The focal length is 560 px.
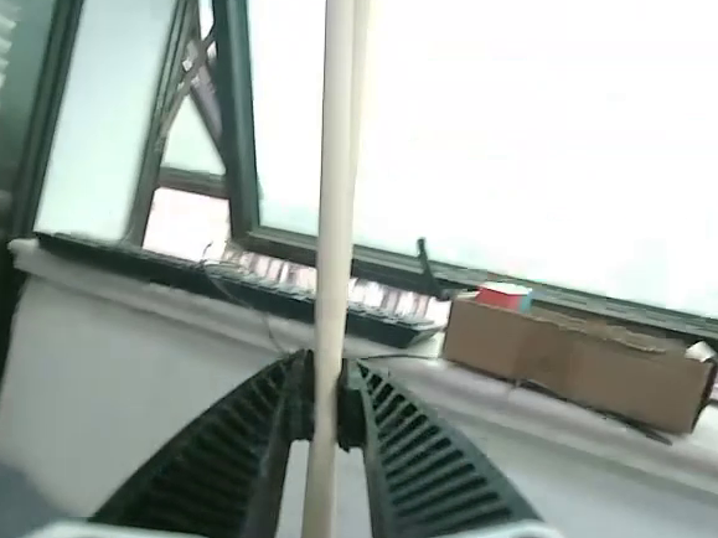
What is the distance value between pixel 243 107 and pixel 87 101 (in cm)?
25.3

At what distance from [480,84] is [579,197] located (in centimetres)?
19.7

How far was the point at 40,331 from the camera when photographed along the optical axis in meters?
0.64

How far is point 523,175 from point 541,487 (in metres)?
0.44

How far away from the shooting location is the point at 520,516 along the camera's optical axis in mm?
81

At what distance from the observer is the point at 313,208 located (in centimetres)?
92.7

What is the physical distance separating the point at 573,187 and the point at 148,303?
1.748 ft

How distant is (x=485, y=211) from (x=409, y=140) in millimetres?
149

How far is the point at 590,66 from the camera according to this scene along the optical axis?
0.67m

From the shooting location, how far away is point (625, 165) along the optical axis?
69.0 cm

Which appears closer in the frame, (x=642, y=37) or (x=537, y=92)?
(x=642, y=37)

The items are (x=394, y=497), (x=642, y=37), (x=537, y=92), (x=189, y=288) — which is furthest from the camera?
(x=537, y=92)

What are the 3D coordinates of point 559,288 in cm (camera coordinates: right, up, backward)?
(27.3, -2.6, -75.9)

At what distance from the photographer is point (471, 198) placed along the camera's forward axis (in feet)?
2.58

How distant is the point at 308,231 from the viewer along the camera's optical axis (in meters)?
0.94

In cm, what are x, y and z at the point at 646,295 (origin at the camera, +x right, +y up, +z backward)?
(36.9, -3.4, -71.8)

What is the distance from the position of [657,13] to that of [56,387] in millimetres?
794

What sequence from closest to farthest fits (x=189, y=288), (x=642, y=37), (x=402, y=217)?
(x=189, y=288) < (x=642, y=37) < (x=402, y=217)

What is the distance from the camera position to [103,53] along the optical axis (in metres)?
0.67

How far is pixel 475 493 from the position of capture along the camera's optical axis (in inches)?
3.37

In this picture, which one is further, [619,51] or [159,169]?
[159,169]

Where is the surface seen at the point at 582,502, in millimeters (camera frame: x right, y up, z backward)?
(162, -169, -409)

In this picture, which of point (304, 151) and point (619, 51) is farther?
point (304, 151)
